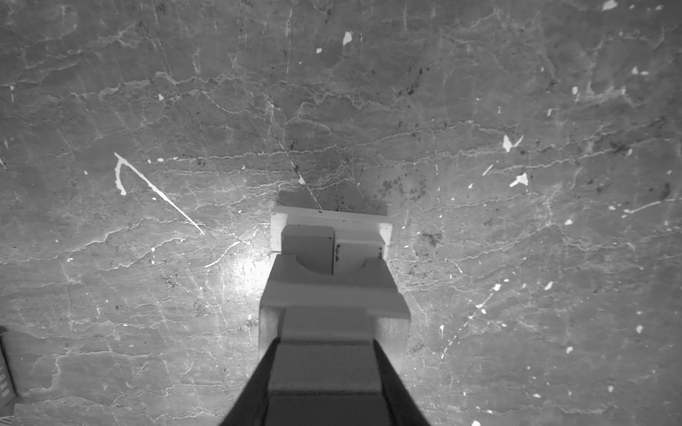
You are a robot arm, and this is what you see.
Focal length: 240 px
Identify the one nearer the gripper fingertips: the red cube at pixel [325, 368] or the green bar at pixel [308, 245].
the red cube
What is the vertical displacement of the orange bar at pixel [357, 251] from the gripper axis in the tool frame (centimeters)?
1.0 cm up
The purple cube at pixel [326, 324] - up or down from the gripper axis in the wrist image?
up
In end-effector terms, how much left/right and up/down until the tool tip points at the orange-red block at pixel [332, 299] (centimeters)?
0.4 cm right; 1.5 cm up
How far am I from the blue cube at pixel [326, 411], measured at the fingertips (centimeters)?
around 3.4 cm
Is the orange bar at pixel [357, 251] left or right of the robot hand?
right
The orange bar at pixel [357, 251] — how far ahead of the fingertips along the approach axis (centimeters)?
around 4.9 cm
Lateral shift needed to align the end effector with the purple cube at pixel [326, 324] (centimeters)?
0.1 cm right
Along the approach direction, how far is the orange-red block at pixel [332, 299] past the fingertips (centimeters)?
around 1.1 cm
